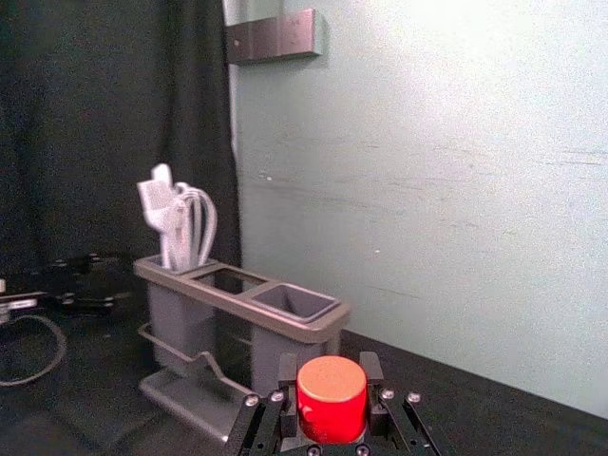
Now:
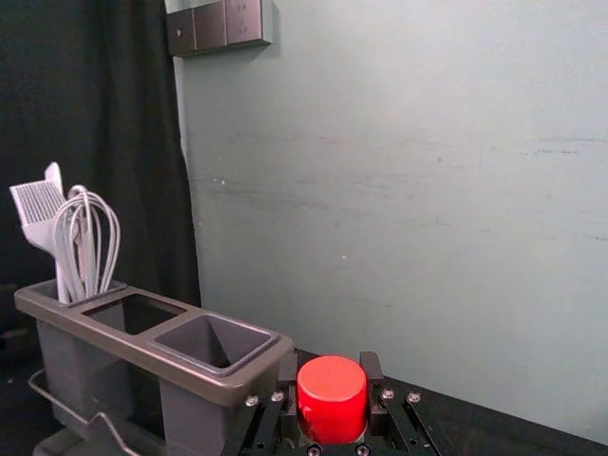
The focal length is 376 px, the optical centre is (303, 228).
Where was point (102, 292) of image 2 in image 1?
[199, 265]
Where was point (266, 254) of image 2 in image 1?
[305, 245]
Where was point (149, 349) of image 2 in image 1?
[249, 304]
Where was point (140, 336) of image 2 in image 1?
[240, 296]
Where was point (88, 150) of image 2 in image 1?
[154, 147]
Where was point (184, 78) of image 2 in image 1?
[238, 83]
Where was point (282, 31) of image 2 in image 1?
[331, 44]
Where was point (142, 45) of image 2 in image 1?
[204, 53]
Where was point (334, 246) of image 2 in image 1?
[369, 241]
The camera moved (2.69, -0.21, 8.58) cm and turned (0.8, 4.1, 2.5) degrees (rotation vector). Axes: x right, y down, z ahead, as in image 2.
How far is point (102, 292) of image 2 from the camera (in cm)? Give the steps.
Same point in image 1: (199, 265)
Lens distortion: small
Corrected for the turn = (199, 265) rotated by (-0.8, -4.1, -2.5) degrees = (171, 276)
Shift in x = 171 - 102 = 69 px
Pixels from centre = 171 - 303 = -132 px
Depth = (focal length · move right - pixels from centre · move ahead) / shift = (376 · 2.69 - (-132) · 8.58) / 69 = (1011.44 - (-1132.56)) / 69 = 2144 / 69 = 31.1 cm
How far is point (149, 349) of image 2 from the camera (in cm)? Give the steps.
Same point in image 1: (249, 304)
Lens distortion: small
Corrected for the turn = (249, 304) rotated by (-0.8, -4.1, -2.5) degrees = (225, 313)
Shift in x = 225 - 149 = 76 px
Pixels from centre = 225 - 303 = -78 px
Depth = (focal length · move right - pixels from centre · move ahead) / shift = (376 · 2.69 - (-78) · 8.58) / 76 = (1011.44 - (-669.24)) / 76 = 1680.68 / 76 = 22.1 cm
